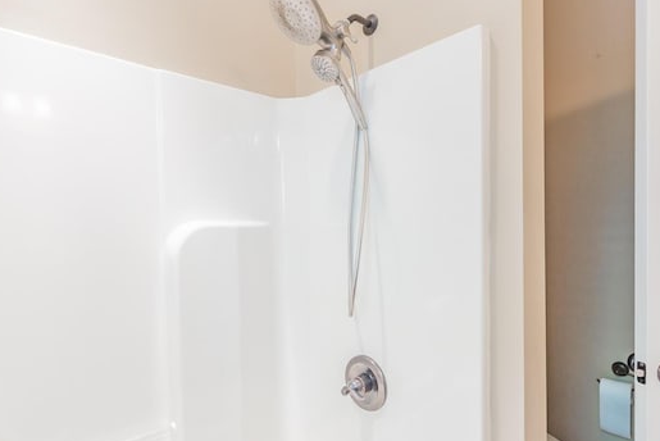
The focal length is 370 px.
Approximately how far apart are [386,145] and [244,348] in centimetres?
86

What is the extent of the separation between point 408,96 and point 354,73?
0.19 m

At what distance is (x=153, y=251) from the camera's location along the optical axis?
44.4 inches

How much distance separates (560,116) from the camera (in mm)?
2247

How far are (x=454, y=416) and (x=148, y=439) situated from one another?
3.00 ft

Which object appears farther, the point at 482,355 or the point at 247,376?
the point at 247,376

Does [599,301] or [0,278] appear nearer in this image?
[0,278]

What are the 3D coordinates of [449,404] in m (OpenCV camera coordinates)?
(0.33, 0.52, 1.02)

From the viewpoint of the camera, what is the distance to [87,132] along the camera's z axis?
1.02 m

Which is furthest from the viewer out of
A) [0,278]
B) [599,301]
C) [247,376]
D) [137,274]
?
[599,301]

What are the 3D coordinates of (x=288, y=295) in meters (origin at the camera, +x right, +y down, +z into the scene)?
(-0.17, 0.31, 1.46)

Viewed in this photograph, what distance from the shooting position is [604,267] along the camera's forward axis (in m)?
2.06

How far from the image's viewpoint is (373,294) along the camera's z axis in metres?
1.23

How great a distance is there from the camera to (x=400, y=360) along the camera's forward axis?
1.14 m

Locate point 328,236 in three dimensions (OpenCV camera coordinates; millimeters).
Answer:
(-8, 63, 1374)

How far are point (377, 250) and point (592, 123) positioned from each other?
170cm

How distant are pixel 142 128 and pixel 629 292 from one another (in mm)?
2382

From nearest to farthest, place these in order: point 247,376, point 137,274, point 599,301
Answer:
point 137,274 < point 247,376 < point 599,301

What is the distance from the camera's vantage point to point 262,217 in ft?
4.64

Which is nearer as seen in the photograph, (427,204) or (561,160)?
(427,204)

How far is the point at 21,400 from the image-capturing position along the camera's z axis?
2.85ft

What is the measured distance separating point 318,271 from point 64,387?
86 cm

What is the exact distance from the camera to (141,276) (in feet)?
3.60
